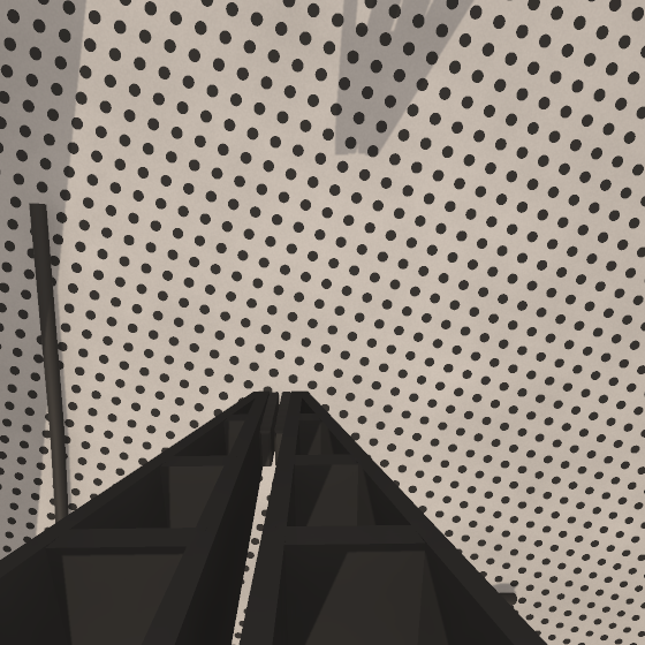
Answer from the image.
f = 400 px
Measured from the camera, the spot at (166,376) is 16.2 cm away.
Measured from the camera, the spot at (57,510) is 17.3 cm away.
Measured from the camera, the spot at (502,0) is 12.8 cm away.
Measured from the camera, the spot at (71,373) is 16.2 cm away.
Measured from the camera, the spot at (573,144) is 13.9 cm away.
Measured from the camera, the spot at (242,119) is 13.7 cm away.
The distance from the camera to the spot at (253,203) is 14.4 cm.
The 3D distance between the spot at (253,203) and the spot at (71,373) comes to 10.0 cm.
